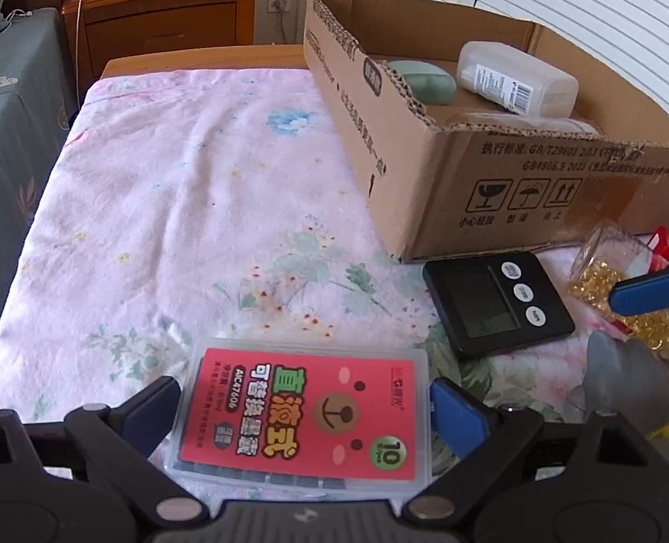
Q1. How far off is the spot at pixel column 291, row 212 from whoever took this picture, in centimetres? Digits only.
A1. 22.2

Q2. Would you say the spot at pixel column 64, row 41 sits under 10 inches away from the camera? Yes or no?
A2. no

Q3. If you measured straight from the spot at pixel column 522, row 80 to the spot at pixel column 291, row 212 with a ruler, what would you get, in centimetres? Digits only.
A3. 20.5

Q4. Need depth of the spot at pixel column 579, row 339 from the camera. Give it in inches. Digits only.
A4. 7.5

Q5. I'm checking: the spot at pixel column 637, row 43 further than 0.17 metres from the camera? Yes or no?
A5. yes

